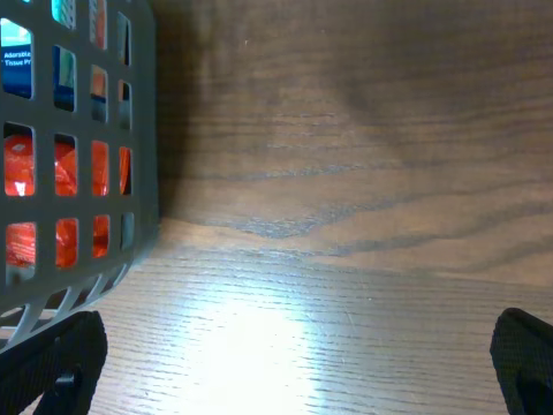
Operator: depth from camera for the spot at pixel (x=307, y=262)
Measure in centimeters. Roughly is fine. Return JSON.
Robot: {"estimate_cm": 23}
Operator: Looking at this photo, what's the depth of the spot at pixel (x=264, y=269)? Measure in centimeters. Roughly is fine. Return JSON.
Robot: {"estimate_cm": 24}
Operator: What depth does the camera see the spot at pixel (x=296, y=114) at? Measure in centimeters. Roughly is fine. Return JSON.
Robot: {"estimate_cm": 23}
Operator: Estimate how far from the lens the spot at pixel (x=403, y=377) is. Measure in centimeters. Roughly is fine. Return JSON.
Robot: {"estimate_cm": 22}
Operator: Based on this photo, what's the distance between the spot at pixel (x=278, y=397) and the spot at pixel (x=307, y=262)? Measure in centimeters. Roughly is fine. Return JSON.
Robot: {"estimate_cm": 9}
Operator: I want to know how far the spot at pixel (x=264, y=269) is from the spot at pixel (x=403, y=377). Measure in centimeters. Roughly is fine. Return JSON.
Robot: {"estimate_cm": 11}
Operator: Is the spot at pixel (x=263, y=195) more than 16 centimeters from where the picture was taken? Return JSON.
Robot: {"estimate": true}
